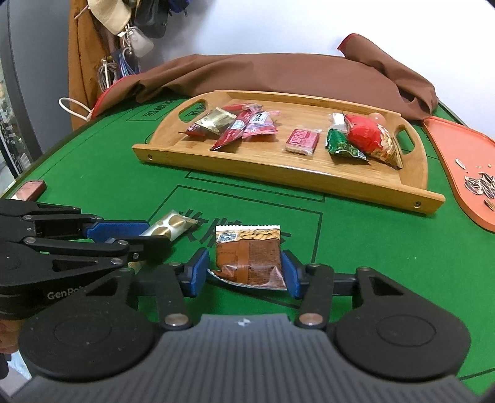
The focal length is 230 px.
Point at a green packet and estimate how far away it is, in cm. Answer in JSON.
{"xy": [337, 143], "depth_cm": 24.5}
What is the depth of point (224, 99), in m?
0.429
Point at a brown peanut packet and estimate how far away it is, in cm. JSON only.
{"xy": [248, 251], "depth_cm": 14.3}
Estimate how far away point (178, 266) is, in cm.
9.8
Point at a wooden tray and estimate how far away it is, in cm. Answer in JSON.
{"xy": [260, 160], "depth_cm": 23.0}
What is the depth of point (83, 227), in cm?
14.4
